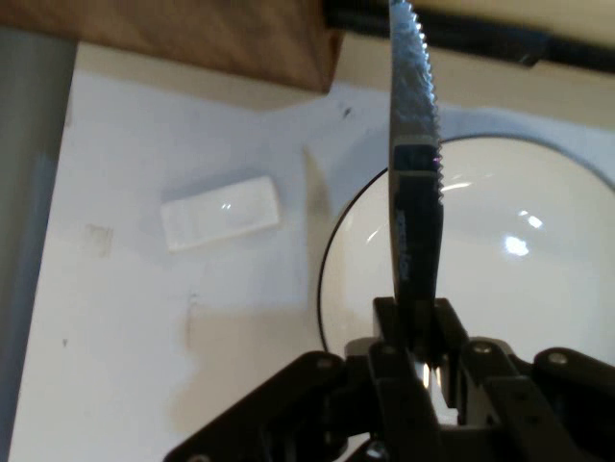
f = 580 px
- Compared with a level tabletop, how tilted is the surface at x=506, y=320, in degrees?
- approximately 2°
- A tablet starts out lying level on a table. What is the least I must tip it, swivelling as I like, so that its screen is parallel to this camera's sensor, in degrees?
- approximately 9°
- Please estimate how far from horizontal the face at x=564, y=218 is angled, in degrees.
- approximately 20°
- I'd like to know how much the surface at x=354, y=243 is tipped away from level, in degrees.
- approximately 44°
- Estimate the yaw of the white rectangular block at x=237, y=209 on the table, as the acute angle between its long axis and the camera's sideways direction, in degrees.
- approximately 14°
